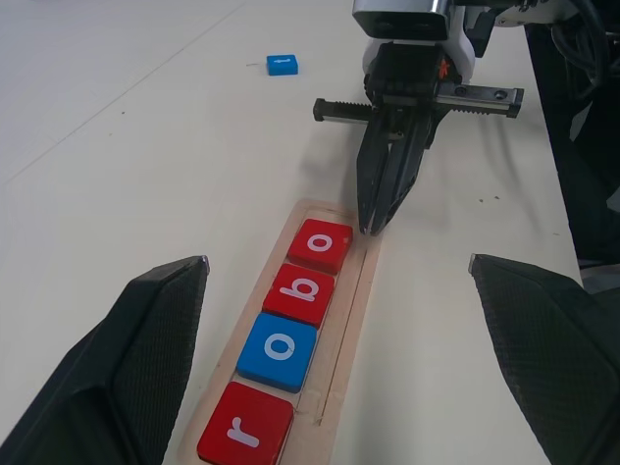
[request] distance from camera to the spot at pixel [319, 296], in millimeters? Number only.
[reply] 204
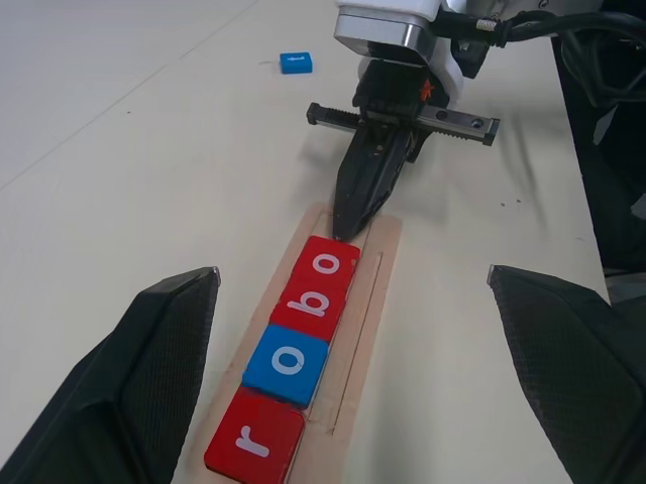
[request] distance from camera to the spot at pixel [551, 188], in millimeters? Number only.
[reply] 274
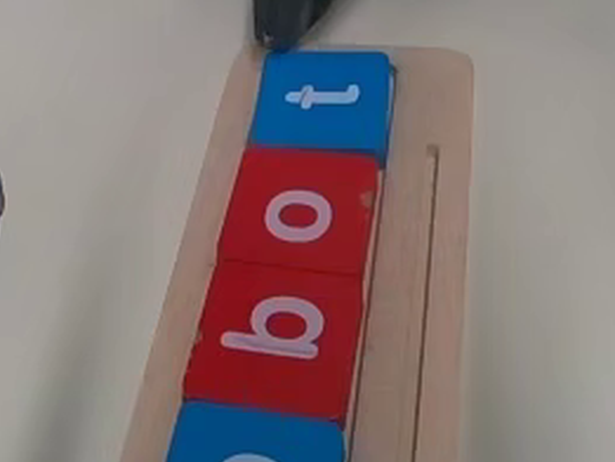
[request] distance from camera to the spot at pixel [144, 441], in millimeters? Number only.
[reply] 185
